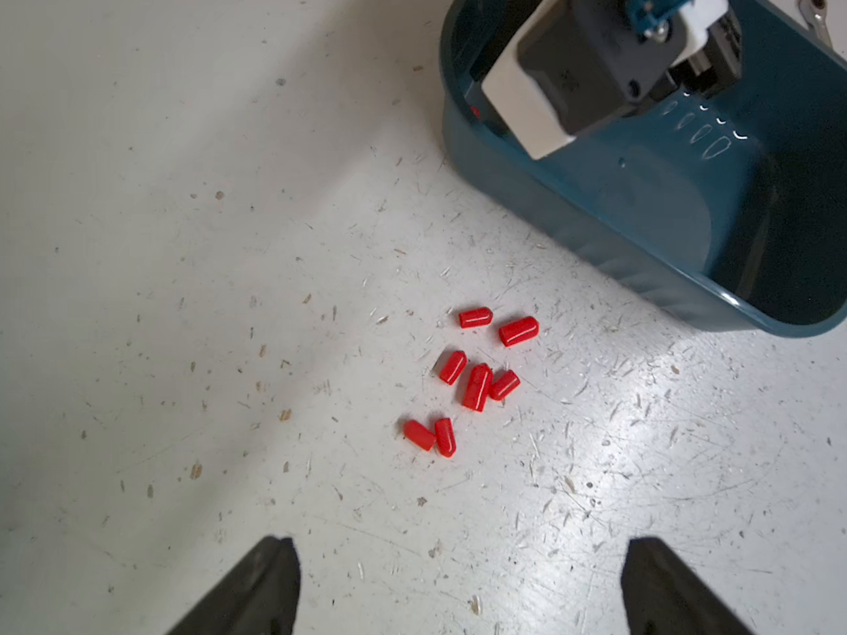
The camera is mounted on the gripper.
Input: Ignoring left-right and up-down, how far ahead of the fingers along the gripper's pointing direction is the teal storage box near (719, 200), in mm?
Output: about 228 mm
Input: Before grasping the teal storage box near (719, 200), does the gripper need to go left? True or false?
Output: false
